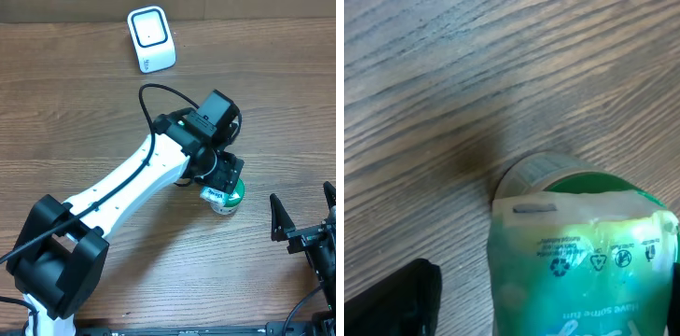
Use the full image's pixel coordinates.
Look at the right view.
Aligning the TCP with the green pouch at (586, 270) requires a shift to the right.
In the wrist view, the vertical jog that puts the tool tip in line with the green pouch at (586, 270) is 17 mm up.
